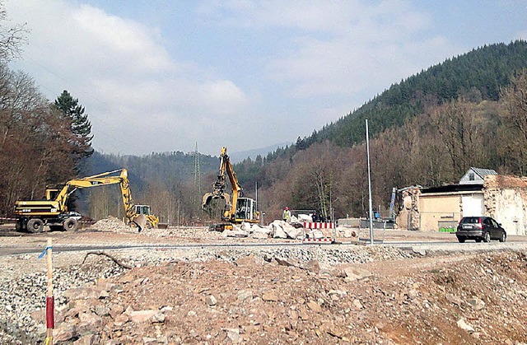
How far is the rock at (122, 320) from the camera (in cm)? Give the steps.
Edges: (114, 323), (128, 316)
Physical span: about 31.8 cm
Span in the image = sqrt((128 - 114)^2 + (323 - 316)^2) = 16 px
Focal length: about 490 px
Depth = focal length * physical span / span in the image = 490 * 31.8 / 16 = 973.9 cm
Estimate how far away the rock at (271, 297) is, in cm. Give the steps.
Edges: (262, 296), (277, 297)
Physical span: about 33.6 cm
Span in the image = sqrt((277 - 262)^2 + (297 - 296)^2) = 15 px
Depth = focal length * physical span / span in the image = 490 * 33.6 / 15 = 1097.6 cm
